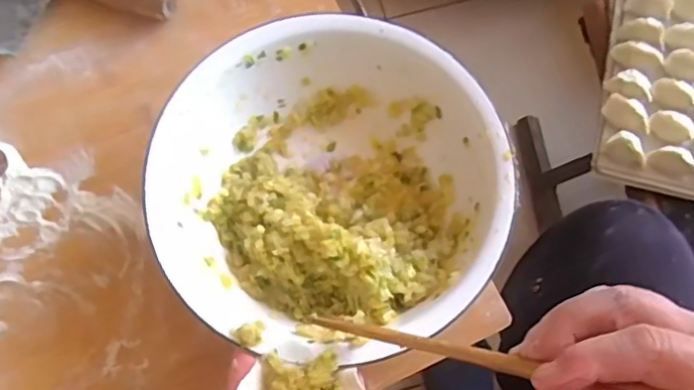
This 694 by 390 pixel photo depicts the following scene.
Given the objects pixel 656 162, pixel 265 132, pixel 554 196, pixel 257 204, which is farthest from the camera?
pixel 554 196

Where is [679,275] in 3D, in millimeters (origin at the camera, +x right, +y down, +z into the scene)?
(262, 64, 479)

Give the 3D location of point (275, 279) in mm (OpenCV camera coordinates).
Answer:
(-46, 55, 386)

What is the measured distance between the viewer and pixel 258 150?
1.446 feet

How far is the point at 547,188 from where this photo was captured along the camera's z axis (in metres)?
0.96

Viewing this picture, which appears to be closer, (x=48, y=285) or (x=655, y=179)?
(x=48, y=285)

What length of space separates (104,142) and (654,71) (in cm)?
55.2

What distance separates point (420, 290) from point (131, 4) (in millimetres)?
311

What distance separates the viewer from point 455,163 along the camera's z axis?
0.41m

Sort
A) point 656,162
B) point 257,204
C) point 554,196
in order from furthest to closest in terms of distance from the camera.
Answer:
point 554,196 > point 656,162 > point 257,204

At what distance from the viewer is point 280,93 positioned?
43.6cm

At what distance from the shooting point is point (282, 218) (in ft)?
1.27

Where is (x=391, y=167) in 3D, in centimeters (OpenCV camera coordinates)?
(3.2, -1.9, 44.0)

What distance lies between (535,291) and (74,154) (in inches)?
15.09

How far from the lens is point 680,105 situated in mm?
639

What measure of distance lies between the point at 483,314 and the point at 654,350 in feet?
0.61

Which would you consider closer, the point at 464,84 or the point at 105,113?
the point at 464,84

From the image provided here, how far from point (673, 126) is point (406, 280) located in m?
0.41

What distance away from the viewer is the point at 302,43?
41.6 centimetres

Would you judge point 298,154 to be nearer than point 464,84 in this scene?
No

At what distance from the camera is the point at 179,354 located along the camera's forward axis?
1.313 ft

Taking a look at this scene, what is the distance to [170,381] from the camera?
39.6cm

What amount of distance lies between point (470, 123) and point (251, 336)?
7.73 inches
